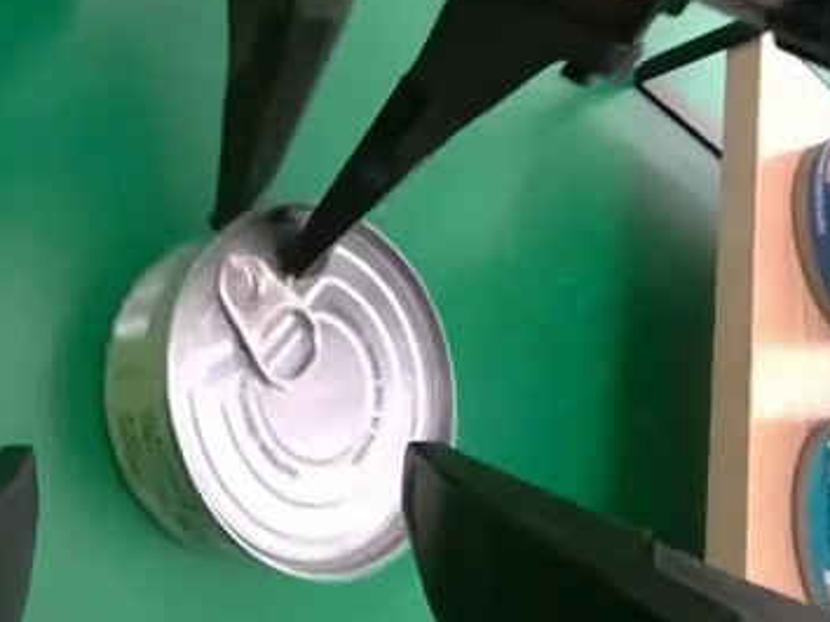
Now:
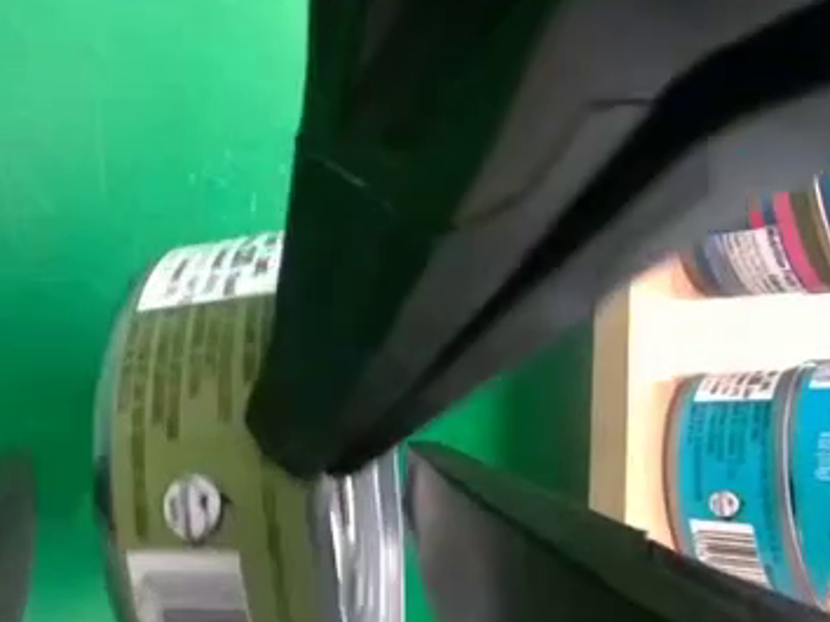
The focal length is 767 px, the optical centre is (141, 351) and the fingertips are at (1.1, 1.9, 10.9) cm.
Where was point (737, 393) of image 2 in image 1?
out of view
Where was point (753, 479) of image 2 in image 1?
out of view
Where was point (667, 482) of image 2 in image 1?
[796, 534]
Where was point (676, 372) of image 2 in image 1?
[808, 421]
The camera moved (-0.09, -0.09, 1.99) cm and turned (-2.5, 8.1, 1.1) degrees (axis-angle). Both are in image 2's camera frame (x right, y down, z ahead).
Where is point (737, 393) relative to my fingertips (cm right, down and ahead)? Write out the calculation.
Same point in image 1: out of view, so can't triangulate
Estimated depth: about 25.8 cm
Right of the camera: about 20.3 cm
Down from the camera: about 1.4 cm
From the fingertips = (right, down, depth) - fingertips = (20.3, 1.4, 25.8) - (1.1, 1.9, 10.9) = (19.2, -0.5, 14.9) cm
Between the fingers? no
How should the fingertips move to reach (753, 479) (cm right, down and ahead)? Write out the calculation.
Same point in image 1: out of view, so can't triangulate
Estimated depth: about 24.1 cm
Right of the camera: about 19.5 cm
Down from the camera: about 4.1 cm
From the fingertips = (right, down, depth) - fingertips = (19.5, 4.1, 24.1) - (1.1, 1.9, 10.9) = (18.4, 2.2, 13.2) cm
Between the fingers? no
